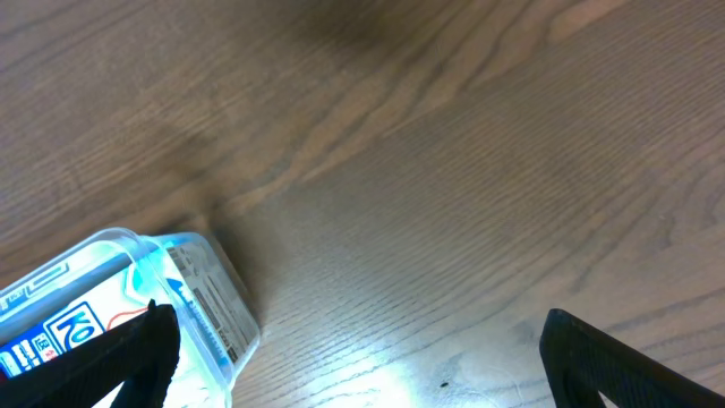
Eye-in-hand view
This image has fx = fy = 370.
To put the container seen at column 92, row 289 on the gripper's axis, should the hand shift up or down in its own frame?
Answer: down
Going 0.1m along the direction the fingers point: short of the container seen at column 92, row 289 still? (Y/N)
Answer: Y
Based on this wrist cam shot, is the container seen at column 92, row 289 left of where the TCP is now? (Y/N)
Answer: Y
